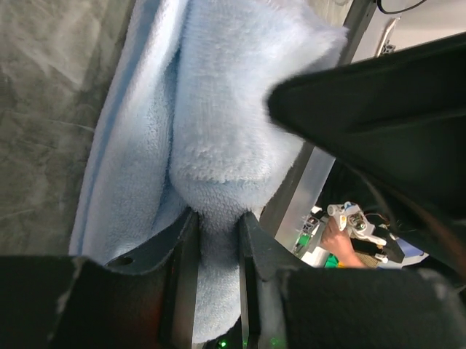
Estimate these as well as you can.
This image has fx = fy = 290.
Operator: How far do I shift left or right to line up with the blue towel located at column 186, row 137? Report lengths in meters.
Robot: 0.013 to the left
